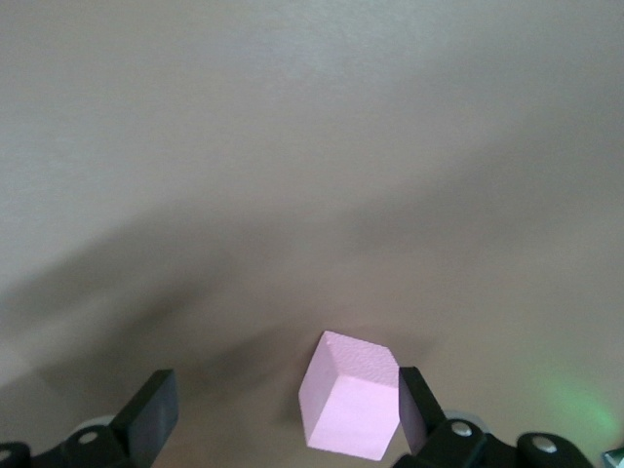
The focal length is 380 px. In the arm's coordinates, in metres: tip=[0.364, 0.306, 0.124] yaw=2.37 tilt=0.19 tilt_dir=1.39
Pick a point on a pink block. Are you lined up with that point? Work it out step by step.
Pink block: at (349, 387)
Where the gripper would land: (280, 269)
Error right in the image ≈ 0.042 m
Error up in the image ≈ -0.065 m
Image right, in the arm's axes = (cos(yaw), sin(yaw)) = (cos(2.37), sin(2.37)) = (-0.717, 0.697)
Image up, in the arm's axes = (-sin(yaw), cos(yaw)) = (-0.697, -0.717)
Move = error right · image right + error up · image up = 0.042 · (-0.717, 0.697) + (-0.065) · (-0.697, -0.717) = (0.015, 0.076) m
Target = tip + move = (0.364, 0.306) + (0.015, 0.076) = (0.379, 0.382) m
Distance to move = √(0.015² + 0.076²) = 0.077 m
Lined up (within 0.02 m)? 0.077 ≥ 0.02, so no
